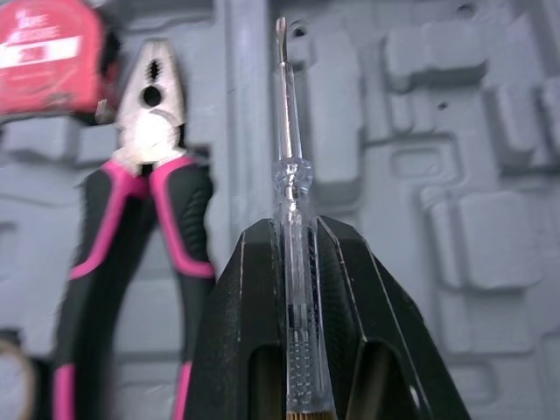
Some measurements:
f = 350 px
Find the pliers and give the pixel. x=151, y=122
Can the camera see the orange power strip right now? No
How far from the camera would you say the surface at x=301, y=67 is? 13.0 cm
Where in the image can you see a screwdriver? x=290, y=174
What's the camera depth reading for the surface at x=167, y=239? 12.0 cm
